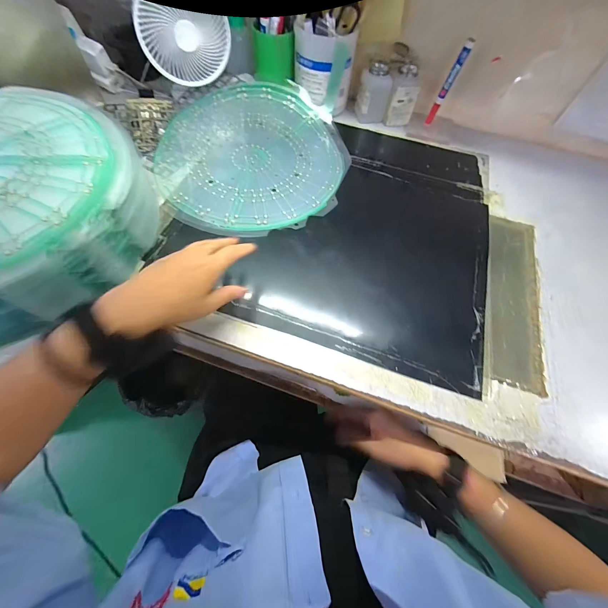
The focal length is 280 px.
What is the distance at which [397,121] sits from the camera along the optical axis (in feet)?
1.932

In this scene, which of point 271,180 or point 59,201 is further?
point 271,180

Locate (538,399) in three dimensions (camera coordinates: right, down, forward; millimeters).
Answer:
(293, 119, 343)

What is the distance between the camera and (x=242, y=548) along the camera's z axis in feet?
0.693

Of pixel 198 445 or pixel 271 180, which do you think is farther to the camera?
pixel 198 445

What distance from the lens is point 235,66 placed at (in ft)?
1.898

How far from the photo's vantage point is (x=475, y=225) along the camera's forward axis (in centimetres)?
47.5

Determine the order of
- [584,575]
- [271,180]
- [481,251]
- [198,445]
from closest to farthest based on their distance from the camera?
[584,575]
[481,251]
[271,180]
[198,445]

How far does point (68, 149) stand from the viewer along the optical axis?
0.343 meters

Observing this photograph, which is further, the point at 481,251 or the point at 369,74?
the point at 369,74

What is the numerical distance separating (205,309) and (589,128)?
3.032 feet

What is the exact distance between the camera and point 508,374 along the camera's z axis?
357 millimetres

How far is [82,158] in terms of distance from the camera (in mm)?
339

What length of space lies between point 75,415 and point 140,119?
90.4cm

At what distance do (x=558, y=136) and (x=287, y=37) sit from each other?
0.589 metres

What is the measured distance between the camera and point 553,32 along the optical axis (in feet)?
1.595

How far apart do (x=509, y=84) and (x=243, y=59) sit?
1.822 feet

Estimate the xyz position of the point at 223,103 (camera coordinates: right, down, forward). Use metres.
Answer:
(-0.162, -0.402, 0.552)

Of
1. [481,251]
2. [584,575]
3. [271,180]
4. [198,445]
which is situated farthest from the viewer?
[198,445]

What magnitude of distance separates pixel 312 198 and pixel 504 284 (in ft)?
1.093

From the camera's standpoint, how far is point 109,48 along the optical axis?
561 millimetres

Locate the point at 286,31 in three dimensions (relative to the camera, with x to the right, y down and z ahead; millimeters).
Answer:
(-32, -500, 505)

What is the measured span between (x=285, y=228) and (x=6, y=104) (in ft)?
1.338
